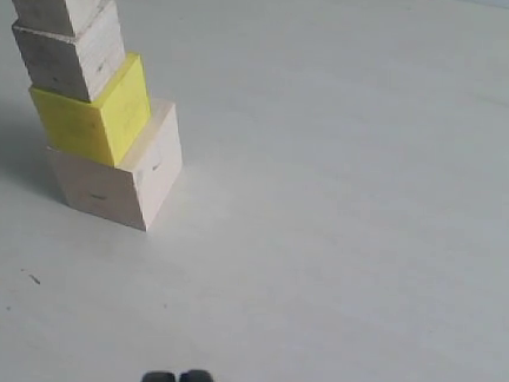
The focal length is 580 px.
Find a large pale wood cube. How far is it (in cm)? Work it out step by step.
Pixel: (126, 193)
Edges: (67, 203), (181, 150)
Size in pixels = √((181 - 67)² + (203 - 150)²) = 126 px
Actual size ≈ 11.3 cm
Depth = focal length × actual size / size in pixels = 580 × 11.3 / 126 = 52.0 cm
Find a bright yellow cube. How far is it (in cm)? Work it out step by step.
Pixel: (97, 131)
Edges: (48, 134), (147, 101)
Size in pixels = √((147 - 48)² + (134 - 101)²) = 104 px
Actual size ≈ 8.1 cm
Depth = focal length × actual size / size in pixels = 580 × 8.1 / 104 = 45.2 cm
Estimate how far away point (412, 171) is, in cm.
51.3
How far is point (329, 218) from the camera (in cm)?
49.6
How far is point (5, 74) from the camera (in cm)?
65.3
